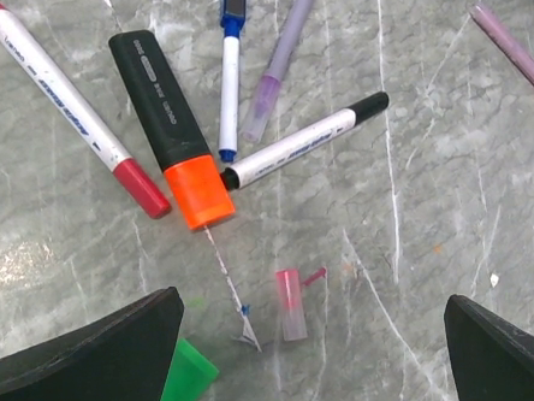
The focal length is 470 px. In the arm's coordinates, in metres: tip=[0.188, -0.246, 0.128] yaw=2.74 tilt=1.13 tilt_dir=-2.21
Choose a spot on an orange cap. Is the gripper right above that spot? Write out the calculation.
Orange cap: at (202, 196)
Spot straight below the gripper: (224, 317)
Gap right in the picture ≈ -0.019 m
Gap up in the picture ≈ 0.059 m
Picture right, in the arm's axes = (cos(yaw), sin(yaw)) = (cos(2.74), sin(2.74)) = (-0.920, 0.391)
Picture up, in the arm's axes = (-sin(yaw), cos(yaw)) = (-0.391, -0.920)
Move = gap right · picture right + gap up · picture up = -0.019 · (-0.920, 0.391) + 0.059 · (-0.391, -0.920) = (-0.006, -0.062) m
New position = tip + move = (0.188, -0.246) + (-0.006, -0.062) = (0.182, -0.308) m
Length of the move = √((-0.006)² + (-0.062)²) = 0.062 m
Lined up (within 0.02 m)? 0.062 ≥ 0.02, so no
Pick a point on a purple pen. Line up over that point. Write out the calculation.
Purple pen: at (482, 15)
Spot straight below the gripper: (224, 317)
Gap right in the picture ≈ 0.183 m
Gap up in the picture ≈ 0.235 m
Picture right, in the arm's axes = (cos(yaw), sin(yaw)) = (cos(2.74), sin(2.74)) = (-0.920, 0.391)
Picture up, in the arm's axes = (-sin(yaw), cos(yaw)) = (-0.391, -0.920)
Move = gap right · picture right + gap up · picture up = 0.183 · (-0.920, 0.391) + 0.235 · (-0.391, -0.920) = (-0.260, -0.145) m
New position = tip + move = (0.188, -0.246) + (-0.260, -0.145) = (-0.072, -0.391) m
Length of the move = √((-0.260)² + (-0.145)²) = 0.298 m
Lined up before moving (within 0.02 m)? 0.298 ≥ 0.02, so no
